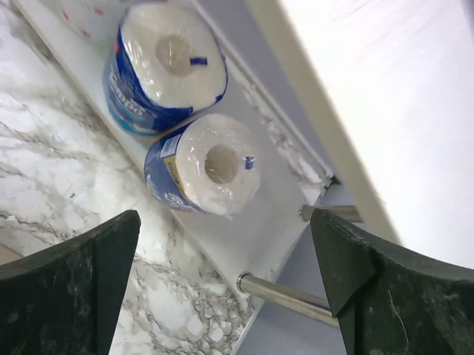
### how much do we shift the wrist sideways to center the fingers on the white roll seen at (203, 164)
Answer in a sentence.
Seen from the wrist camera, the white roll seen at (203, 164) is offset from the fingertips by 2.6cm to the left.

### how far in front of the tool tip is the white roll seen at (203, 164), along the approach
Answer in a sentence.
In the gripper's forward direction, the gap from the tips to the white roll seen at (203, 164) measures 11.2cm.

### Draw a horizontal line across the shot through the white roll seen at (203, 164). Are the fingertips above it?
No.

